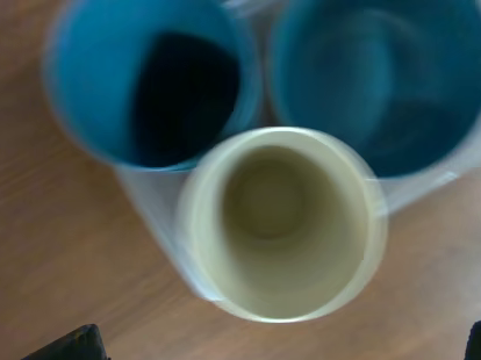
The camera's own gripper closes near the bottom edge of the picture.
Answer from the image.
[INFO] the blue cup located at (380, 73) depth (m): 0.343
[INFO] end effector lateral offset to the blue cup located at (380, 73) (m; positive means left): -0.082
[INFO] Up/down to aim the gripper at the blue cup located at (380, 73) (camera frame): up
